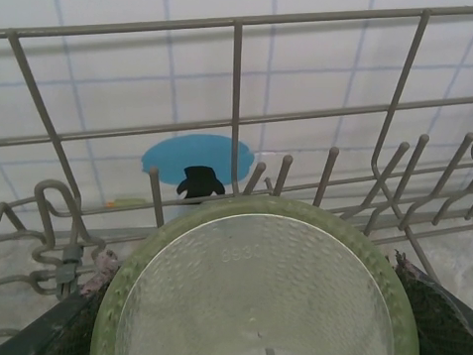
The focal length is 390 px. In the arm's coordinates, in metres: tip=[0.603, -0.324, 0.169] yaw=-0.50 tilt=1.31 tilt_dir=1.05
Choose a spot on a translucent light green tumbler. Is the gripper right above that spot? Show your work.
Translucent light green tumbler: at (255, 300)
Spot straight below the gripper: (257, 287)
Offset right in the picture ≈ 0.000 m
Offset up in the picture ≈ -0.001 m
Picture right, in the arm's axes = (cos(yaw), sin(yaw)) = (cos(-0.50), sin(-0.50)) = (0.878, -0.479)
Picture up, in the arm's axes = (-sin(yaw), cos(yaw)) = (0.479, 0.878)
Move = offset right × picture right + offset up × picture up = 0.000 × (0.878, -0.479) + (-0.001) × (0.479, 0.878) = (0.000, -0.001) m
New position = tip + move = (0.603, -0.324) + (0.000, -0.001) = (0.603, -0.325) m
Length of the move = √(0.000² + (-0.001)²) = 0.001 m
Lined up (within 0.02 m)? 0.001 < 0.02, so yes
